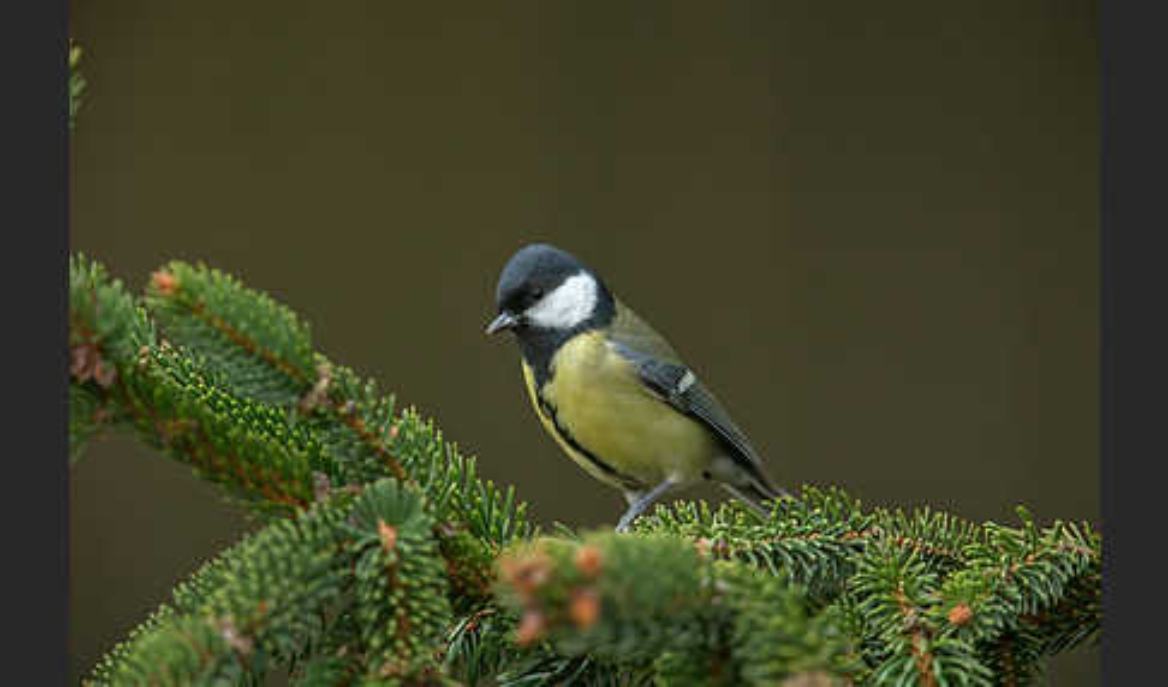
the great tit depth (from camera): 47.8 cm
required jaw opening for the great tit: 4.3 cm
